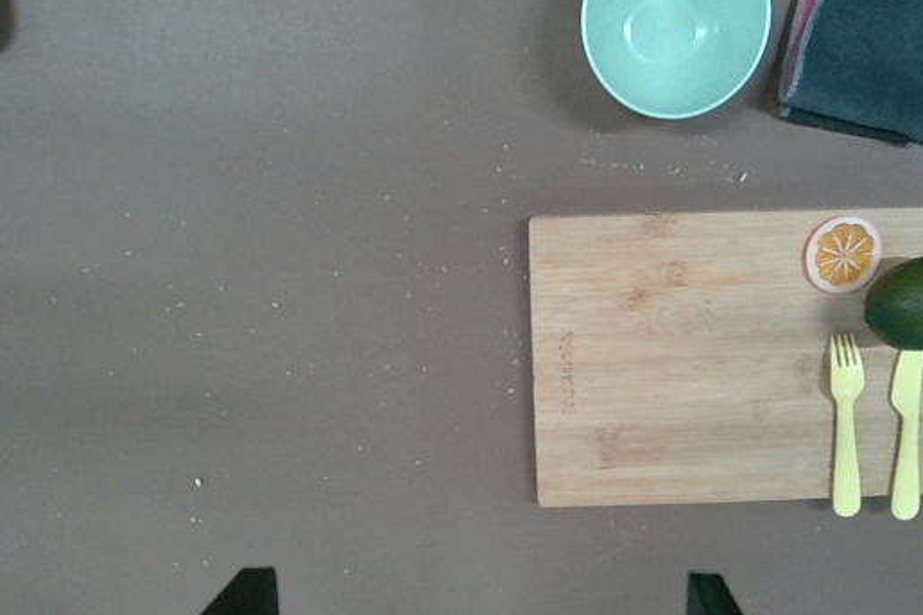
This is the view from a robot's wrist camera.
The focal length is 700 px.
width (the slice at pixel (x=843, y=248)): 6 centimetres
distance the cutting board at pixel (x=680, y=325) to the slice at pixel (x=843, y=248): 13 centimetres
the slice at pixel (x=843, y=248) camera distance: 51 centimetres
